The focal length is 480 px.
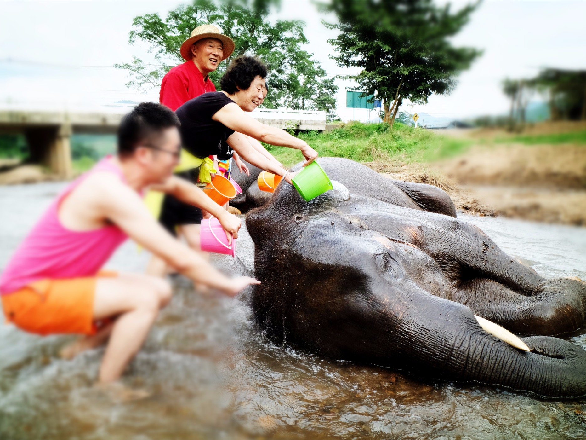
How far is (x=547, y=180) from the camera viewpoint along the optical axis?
1.07m

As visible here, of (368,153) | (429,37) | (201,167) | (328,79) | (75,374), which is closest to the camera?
(75,374)

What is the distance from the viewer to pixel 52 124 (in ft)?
3.42

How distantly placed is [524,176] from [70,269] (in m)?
0.98

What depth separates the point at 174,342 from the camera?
1154 mm

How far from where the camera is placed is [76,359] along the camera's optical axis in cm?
102

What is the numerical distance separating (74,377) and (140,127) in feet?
1.83

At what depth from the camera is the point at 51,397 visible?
1068mm

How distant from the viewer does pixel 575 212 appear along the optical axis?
1.10 metres

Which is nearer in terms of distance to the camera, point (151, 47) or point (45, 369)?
point (45, 369)

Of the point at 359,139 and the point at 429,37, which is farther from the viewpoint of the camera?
the point at 359,139

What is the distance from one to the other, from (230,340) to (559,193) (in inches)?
143

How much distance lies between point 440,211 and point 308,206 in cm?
306

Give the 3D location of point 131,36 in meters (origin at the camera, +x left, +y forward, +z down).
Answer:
(0.69, 2.04, -0.78)

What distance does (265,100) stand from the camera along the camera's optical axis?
21668 mm

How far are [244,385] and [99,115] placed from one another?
2883mm

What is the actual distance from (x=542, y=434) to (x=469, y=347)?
2.18 feet

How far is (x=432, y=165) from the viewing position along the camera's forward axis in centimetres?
153

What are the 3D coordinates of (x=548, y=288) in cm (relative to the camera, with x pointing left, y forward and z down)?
(-252, 475, 68)

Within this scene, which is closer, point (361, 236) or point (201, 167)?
point (201, 167)

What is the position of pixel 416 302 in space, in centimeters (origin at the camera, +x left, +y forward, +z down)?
(-90, 353, 61)

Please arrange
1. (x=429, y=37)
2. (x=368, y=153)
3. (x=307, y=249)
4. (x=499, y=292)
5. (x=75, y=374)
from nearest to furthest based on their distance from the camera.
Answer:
(x=75, y=374)
(x=429, y=37)
(x=307, y=249)
(x=499, y=292)
(x=368, y=153)

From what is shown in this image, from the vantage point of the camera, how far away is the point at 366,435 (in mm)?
2892
